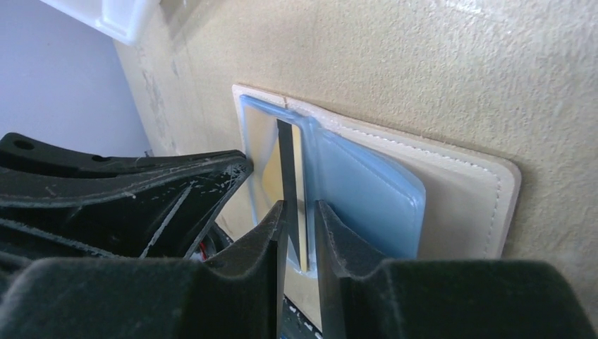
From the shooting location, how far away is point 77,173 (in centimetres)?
15.5

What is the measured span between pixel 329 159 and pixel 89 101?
1.992ft

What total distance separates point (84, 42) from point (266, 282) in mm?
647

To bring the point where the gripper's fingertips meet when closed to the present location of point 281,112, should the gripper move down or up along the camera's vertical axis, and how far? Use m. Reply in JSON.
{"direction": "up", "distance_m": 0.045}

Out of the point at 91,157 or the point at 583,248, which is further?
the point at 91,157

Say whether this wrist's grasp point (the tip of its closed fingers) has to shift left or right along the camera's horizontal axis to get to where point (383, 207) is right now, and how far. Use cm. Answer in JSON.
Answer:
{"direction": "right", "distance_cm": 3.1}

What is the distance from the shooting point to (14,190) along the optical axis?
12.8cm

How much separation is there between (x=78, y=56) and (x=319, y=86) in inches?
23.62

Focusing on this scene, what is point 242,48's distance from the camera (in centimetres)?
16.5

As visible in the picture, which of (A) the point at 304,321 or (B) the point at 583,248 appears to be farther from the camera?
(A) the point at 304,321

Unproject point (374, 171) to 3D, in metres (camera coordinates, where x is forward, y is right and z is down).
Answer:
(0.112, 0.025, -0.001)

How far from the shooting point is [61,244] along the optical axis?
0.140m

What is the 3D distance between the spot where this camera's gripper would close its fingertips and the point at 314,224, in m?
0.014

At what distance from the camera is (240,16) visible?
15.5 cm

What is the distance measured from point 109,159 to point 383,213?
153 mm

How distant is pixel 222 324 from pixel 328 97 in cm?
9.5

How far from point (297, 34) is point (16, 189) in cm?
13.6

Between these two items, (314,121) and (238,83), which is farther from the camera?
(238,83)

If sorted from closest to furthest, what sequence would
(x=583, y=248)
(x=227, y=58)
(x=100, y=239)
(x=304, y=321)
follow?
(x=583, y=248)
(x=100, y=239)
(x=227, y=58)
(x=304, y=321)

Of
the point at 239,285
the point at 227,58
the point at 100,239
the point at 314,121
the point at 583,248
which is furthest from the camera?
the point at 227,58

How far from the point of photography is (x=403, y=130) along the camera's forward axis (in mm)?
99

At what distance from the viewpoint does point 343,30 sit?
105 mm

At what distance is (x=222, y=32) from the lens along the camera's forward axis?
0.580 feet

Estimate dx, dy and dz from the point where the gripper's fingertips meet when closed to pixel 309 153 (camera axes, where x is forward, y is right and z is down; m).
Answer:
(-0.010, 0.004, -0.025)

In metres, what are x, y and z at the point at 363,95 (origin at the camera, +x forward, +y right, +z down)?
(0.108, 0.021, -0.028)

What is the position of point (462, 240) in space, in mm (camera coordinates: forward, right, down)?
(96, 49, 21)

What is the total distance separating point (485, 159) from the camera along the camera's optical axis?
0.265 feet
